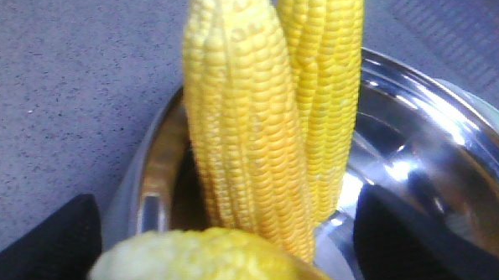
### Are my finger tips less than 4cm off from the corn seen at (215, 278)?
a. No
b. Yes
b.

